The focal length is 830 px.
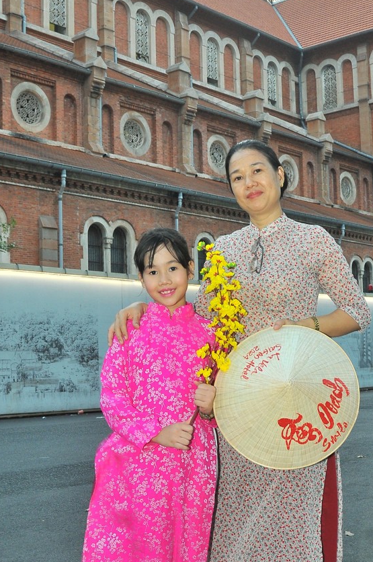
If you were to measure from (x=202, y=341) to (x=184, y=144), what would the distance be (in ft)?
94.6

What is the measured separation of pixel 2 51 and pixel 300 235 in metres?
24.8

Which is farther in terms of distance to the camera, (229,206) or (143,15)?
(143,15)

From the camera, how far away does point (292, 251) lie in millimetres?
3316

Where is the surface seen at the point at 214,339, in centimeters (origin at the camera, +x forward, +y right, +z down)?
(310, 10, 22)

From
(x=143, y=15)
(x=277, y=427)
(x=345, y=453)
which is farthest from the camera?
(x=143, y=15)

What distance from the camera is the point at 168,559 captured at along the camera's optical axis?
3045 millimetres

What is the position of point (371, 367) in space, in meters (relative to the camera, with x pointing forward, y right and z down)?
(24.91, 5.61, 2.62)

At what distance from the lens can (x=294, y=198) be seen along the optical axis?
1398 inches

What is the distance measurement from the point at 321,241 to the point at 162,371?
84cm

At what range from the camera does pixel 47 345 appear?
17.9m

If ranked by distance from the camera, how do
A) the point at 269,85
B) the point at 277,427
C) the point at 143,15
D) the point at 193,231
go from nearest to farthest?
1. the point at 277,427
2. the point at 193,231
3. the point at 143,15
4. the point at 269,85

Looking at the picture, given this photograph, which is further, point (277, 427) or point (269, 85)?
point (269, 85)

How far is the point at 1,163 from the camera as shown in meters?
22.5

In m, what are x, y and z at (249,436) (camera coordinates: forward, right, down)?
(2.97, 0.22, 0.56)

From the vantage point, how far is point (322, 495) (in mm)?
3200

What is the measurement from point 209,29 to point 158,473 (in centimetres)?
3900

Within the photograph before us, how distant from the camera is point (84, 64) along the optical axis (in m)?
28.5

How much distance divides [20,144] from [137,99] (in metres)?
6.71

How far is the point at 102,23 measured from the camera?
34.2 meters

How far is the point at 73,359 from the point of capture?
1831cm

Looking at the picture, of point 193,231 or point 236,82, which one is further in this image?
point 236,82

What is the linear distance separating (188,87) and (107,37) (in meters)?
4.23
